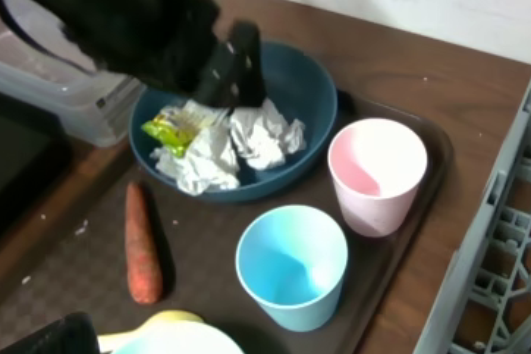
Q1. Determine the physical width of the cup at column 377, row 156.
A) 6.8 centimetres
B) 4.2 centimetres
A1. A

